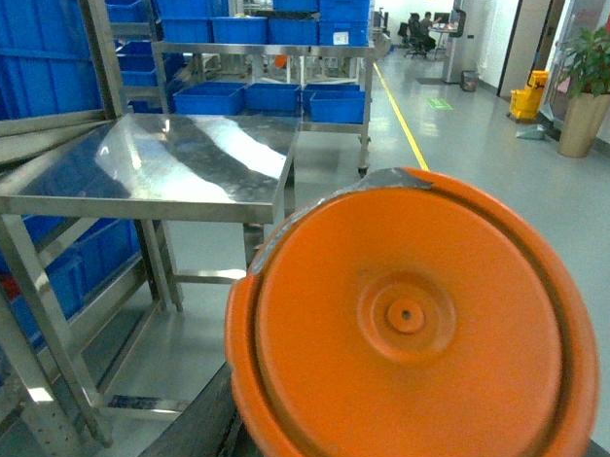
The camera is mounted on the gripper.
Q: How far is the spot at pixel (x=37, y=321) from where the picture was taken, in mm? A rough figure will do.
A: approximately 838 mm
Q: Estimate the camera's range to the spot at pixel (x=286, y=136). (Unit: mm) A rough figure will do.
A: approximately 1030 mm
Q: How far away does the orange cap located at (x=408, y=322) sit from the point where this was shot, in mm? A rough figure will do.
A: approximately 73 mm
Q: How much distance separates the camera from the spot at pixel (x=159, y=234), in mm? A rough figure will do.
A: approximately 1390 mm
